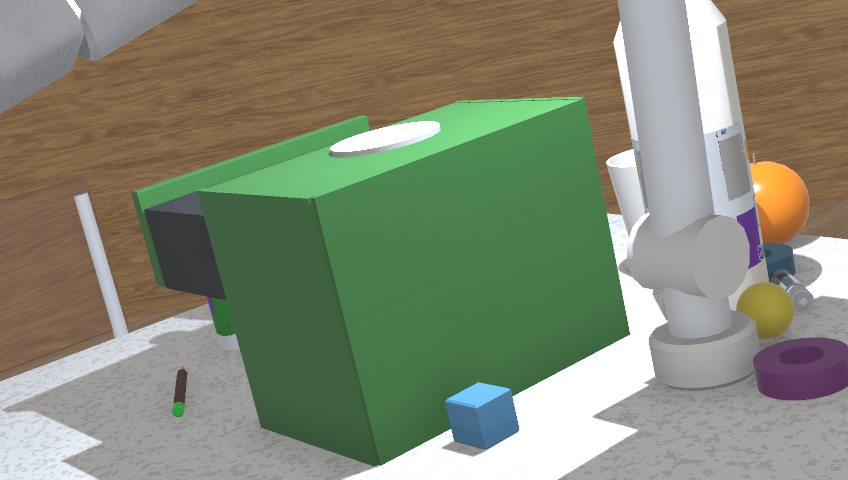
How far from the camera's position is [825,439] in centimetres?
82.4

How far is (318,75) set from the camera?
14.782 feet

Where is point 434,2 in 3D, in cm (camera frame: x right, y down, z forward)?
(3.4, -78.0, 436.7)

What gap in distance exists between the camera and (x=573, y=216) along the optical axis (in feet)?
3.394

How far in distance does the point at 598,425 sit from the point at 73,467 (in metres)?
0.433

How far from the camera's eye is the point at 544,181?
101.4 centimetres

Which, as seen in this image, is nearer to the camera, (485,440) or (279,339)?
(485,440)

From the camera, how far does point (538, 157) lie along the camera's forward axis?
3.309 feet

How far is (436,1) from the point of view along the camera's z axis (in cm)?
436.5

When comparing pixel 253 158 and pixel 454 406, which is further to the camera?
pixel 253 158

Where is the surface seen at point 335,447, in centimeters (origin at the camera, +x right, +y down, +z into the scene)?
(-6.5, 15.2, 97.4)

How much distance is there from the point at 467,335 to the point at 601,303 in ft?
0.453

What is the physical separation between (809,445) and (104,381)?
0.712m

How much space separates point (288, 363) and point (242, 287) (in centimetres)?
6.9

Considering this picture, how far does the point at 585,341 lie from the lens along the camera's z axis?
1051 mm

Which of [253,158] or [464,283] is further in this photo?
[253,158]

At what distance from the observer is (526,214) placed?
100.5 centimetres

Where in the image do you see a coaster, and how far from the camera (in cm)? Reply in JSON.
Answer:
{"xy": [385, 139], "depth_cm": 102.9}
